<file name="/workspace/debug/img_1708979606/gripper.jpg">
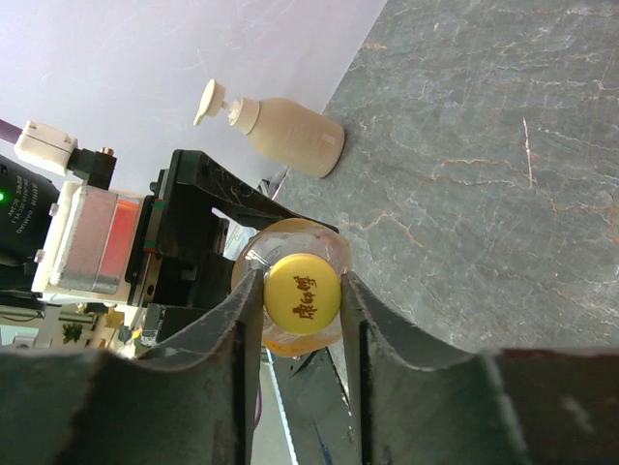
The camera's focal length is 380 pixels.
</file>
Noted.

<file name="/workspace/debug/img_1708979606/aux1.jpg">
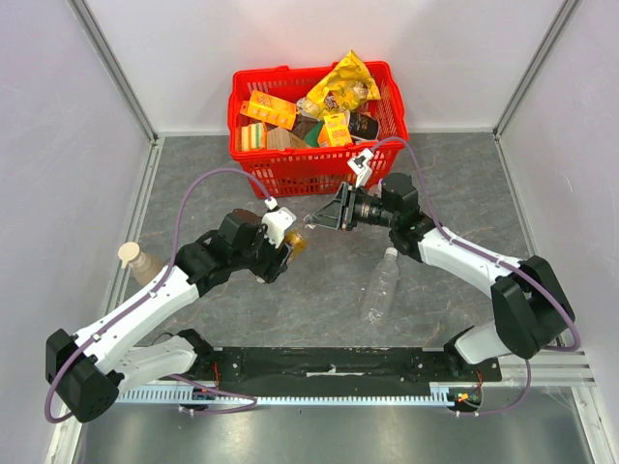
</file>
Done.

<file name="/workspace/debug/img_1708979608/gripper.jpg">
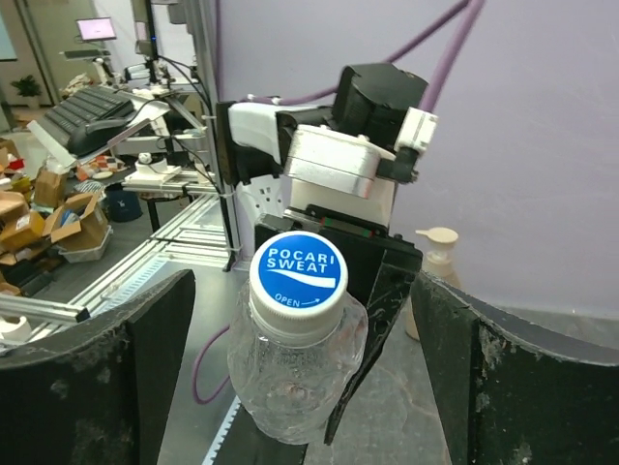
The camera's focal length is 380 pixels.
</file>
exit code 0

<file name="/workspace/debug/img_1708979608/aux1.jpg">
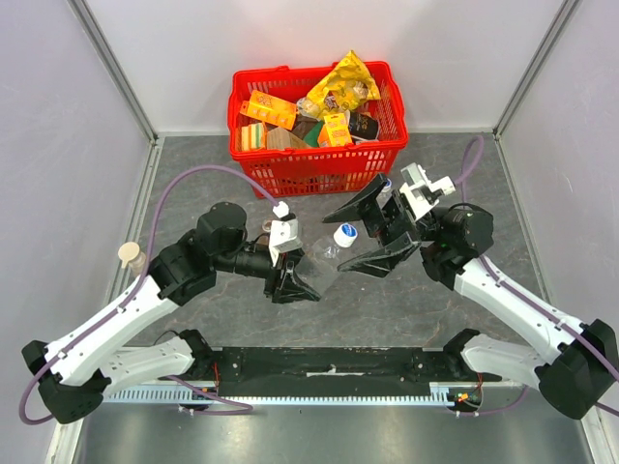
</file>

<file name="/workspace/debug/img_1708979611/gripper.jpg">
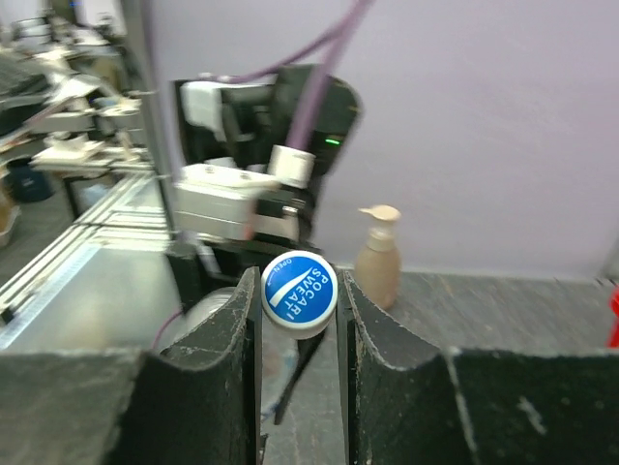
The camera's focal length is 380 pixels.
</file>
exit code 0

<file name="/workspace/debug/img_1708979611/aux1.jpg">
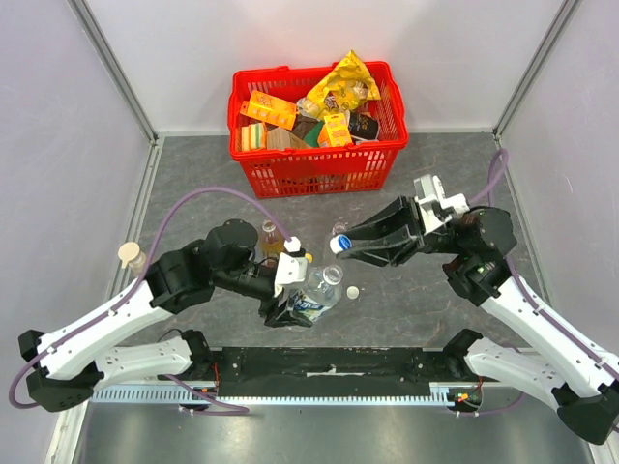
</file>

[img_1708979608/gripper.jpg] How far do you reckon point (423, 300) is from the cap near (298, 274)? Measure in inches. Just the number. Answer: 2
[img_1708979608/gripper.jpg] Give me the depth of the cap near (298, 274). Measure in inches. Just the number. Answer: 4
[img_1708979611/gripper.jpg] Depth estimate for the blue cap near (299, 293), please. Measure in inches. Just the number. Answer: 5
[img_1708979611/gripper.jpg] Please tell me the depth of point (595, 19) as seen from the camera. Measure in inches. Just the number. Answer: 24
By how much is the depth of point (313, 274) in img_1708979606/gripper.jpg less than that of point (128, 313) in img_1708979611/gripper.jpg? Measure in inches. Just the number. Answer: 23
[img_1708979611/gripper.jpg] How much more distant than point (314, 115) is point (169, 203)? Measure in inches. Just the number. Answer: 24
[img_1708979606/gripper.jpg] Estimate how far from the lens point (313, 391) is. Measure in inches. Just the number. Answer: 19
